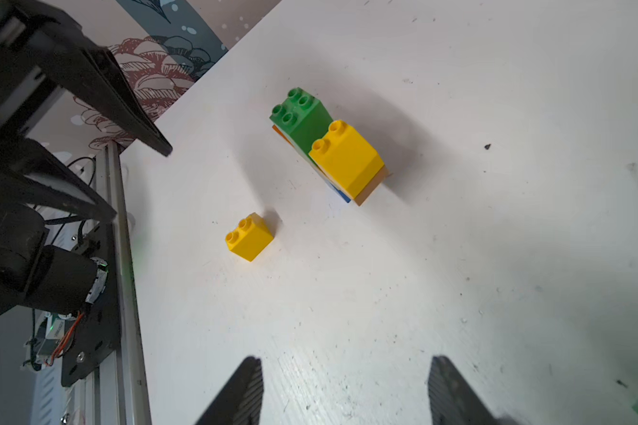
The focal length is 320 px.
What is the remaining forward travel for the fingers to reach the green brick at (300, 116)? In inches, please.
6.4 inches.
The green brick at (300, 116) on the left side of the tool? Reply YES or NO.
YES.
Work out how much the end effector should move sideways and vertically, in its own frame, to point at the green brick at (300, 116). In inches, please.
Left 1.2 inches, up 1.1 inches.
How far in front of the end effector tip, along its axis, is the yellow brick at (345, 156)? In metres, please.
0.132 metres.
